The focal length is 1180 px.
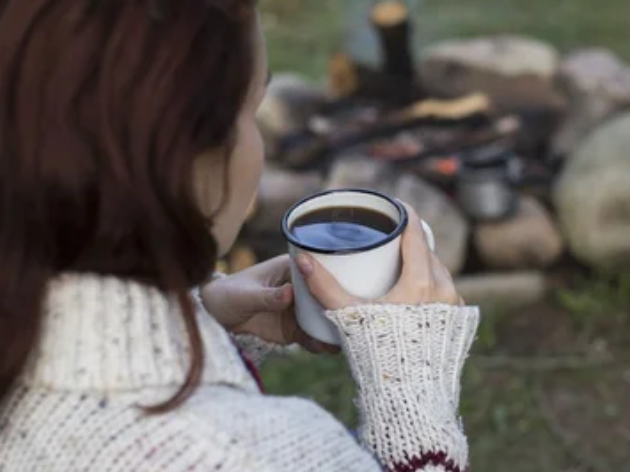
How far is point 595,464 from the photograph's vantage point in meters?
3.16

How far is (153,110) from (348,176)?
2.68m

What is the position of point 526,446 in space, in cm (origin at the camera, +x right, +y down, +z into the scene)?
(58, 58, 325)

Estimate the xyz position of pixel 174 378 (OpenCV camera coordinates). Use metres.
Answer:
(-0.15, 0.15, 1.26)

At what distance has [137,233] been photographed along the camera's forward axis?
4.07ft

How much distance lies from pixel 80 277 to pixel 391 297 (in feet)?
1.87

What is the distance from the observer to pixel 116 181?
1.19 metres

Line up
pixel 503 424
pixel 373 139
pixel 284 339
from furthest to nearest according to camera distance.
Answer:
1. pixel 373 139
2. pixel 503 424
3. pixel 284 339

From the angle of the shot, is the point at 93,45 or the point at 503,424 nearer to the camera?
the point at 93,45

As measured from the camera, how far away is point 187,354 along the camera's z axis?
1.28m

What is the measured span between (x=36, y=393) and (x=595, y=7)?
4866 millimetres

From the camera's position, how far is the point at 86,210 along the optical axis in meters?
1.21

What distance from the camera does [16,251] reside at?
1228mm

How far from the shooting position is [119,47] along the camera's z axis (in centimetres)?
116

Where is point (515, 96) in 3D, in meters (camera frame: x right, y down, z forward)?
(0.76, -0.53, 4.47)

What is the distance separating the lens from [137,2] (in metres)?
1.17

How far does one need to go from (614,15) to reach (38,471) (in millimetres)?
4803

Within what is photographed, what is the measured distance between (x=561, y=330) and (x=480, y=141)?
78 cm

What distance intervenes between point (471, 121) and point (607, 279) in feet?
2.58

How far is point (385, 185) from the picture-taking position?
3849 mm

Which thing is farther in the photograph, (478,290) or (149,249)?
(478,290)

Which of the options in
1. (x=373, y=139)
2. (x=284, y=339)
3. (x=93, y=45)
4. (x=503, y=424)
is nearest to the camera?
(x=93, y=45)
